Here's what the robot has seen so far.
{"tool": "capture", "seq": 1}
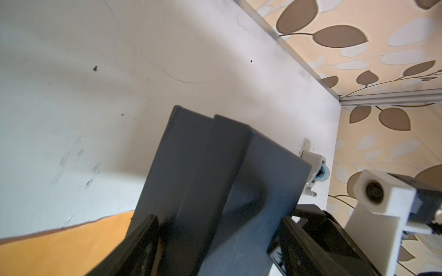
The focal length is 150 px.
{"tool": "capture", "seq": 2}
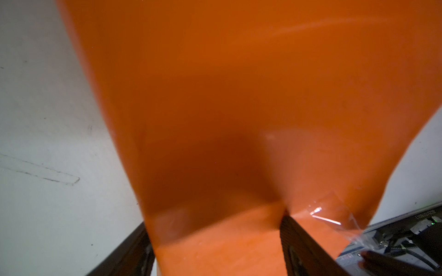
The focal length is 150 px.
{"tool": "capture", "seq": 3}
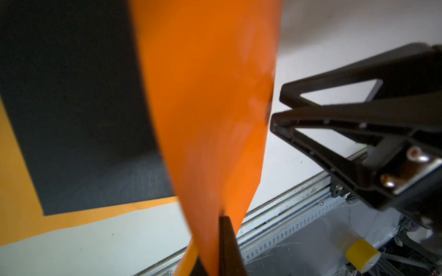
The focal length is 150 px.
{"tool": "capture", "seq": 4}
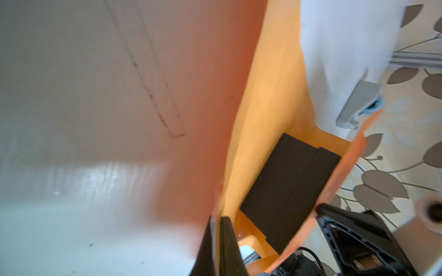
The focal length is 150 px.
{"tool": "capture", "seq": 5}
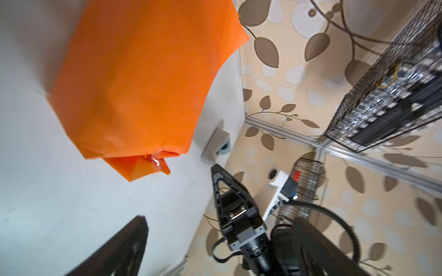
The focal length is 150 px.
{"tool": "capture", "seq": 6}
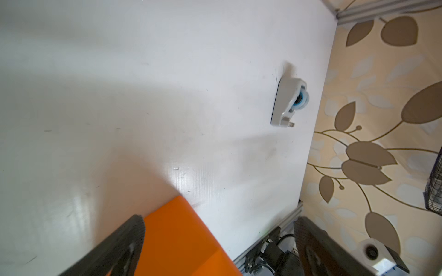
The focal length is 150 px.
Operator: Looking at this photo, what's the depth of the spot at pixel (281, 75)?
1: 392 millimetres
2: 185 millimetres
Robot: 1
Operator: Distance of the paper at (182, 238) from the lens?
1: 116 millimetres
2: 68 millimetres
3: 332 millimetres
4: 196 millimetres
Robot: 4
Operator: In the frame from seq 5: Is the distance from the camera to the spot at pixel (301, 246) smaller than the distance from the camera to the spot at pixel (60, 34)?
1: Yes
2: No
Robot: 1
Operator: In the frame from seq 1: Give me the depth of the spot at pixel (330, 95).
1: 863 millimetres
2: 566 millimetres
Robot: 2
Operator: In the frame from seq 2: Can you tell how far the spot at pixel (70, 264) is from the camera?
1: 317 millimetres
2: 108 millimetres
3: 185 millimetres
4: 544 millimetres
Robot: 3
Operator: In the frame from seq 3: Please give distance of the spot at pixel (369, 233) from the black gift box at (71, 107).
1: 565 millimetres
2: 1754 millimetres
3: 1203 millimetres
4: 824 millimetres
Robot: 4
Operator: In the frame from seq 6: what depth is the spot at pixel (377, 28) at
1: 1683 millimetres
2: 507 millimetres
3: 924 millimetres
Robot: 2
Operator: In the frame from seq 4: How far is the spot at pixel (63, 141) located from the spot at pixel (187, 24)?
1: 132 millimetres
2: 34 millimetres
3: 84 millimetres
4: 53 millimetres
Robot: 3
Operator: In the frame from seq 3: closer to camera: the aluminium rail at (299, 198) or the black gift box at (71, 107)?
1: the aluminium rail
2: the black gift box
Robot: 2
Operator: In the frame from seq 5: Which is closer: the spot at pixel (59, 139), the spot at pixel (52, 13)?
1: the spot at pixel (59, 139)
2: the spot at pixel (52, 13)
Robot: 2
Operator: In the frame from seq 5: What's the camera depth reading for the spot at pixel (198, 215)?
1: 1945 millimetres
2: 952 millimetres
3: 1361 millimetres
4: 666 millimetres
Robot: 4
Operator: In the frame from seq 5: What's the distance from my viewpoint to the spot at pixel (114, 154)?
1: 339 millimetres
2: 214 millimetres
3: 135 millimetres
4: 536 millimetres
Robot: 3
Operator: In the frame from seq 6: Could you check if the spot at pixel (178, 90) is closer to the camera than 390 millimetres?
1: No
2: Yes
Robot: 2
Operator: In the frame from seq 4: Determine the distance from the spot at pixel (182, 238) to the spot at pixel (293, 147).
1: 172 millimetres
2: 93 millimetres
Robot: 1
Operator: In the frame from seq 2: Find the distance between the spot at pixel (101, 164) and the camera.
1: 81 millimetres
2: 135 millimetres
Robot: 2
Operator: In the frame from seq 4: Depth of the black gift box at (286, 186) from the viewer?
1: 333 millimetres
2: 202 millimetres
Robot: 2
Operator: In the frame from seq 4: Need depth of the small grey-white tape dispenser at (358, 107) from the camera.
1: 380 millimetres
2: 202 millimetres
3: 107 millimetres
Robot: 1
